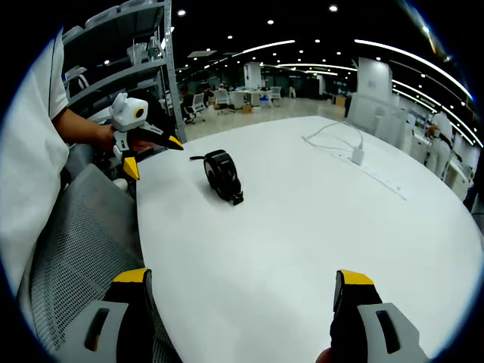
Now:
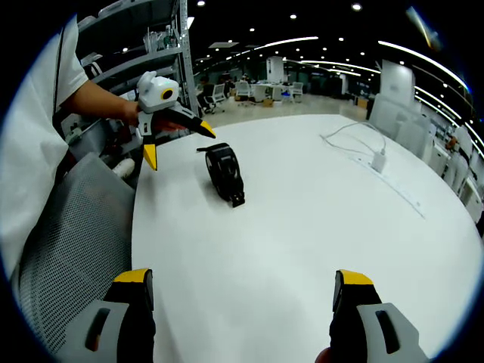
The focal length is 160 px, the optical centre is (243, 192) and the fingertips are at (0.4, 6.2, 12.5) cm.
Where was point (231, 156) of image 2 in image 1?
[229, 161]
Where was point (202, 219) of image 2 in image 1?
[204, 220]
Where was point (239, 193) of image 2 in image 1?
[238, 193]
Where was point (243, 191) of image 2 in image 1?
[241, 190]
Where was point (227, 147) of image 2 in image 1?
[224, 153]
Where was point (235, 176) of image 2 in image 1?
[233, 178]
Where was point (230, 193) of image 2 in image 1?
[230, 193]
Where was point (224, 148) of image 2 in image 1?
[222, 154]
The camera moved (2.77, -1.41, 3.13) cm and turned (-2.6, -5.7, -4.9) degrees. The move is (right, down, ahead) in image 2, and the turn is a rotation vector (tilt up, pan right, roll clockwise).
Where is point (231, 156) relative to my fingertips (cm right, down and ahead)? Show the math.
Match in image 1: (229, 161)
Lens distortion: small
Without the rotation = (229, 161) rotated by (2.6, 5.7, 4.9) degrees = (248, 153)
Shift in x = 248 - 231 = 17 px
Pixels from centre = 248 - 243 = 5 px
Depth = (focal length * move right - pixels from centre * move ahead) / shift = (160 * 2.77 - 5 * 3.13) / 17 = (443.2 - 15.65) / 17 = 427.55 / 17 = 25.2 cm
Right of the camera ~ -2.1 cm
Down from the camera ~ -5.7 cm
Offset = (right, down, depth) - fingertips = (-2.1, -5.7, 25.2) - (0.4, 6.2, 12.5) = (-2.5, -11.9, 12.7) cm
Between the fingers? no
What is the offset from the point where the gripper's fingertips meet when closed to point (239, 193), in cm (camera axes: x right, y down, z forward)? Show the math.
Match in image 1: (238, 193)
Lens distortion: small
Without the rotation = (238, 193) rotated by (2.6, 5.7, 4.9) degrees = (254, 186)
Shift in x = 254 - 239 = 15 px
Pixels from centre = 254 - 243 = 11 px
Depth = (focal length * move right - pixels from centre * move ahead) / shift = (160 * 2.77 - 11 * 3.13) / 15 = (443.2 - 34.43) / 15 = 408.77 / 15 = 27.3 cm
Right of the camera = (x - centre x) * depth / focal length = (239 - 243) * 27.3 / 160 = -0.7 cm
Down from the camera = (y - centre y) * depth / focal length = (193 - 192) * 27.3 / 160 = 0.2 cm
Offset = (right, down, depth) - fingertips = (-0.7, 0.2, 27.3) - (0.4, 6.2, 12.5) = (-1.1, -6.0, 14.8) cm
Between the fingers? no
